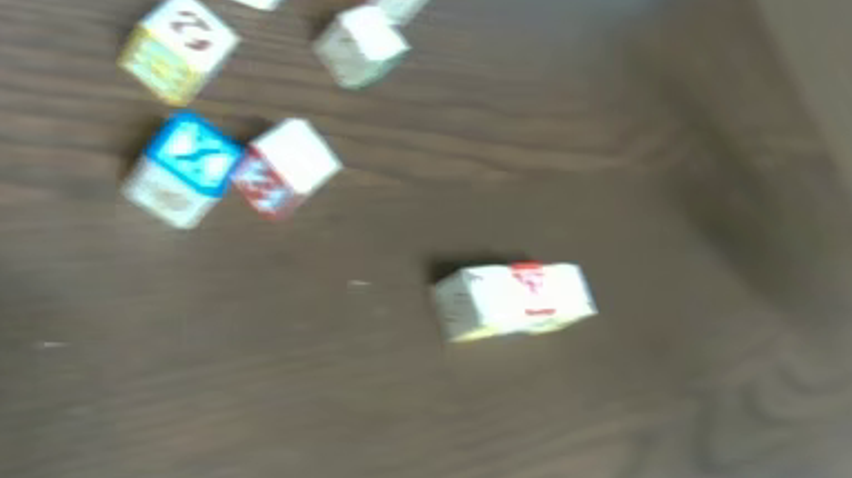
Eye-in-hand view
### The pale block at 290,165 — how wide is it in reality in mm? Answer in JSON.
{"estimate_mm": 43}

### how far away is the pale block at 290,165 from the camera in this shot
I need it in mm. Answer in JSON.
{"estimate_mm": 319}

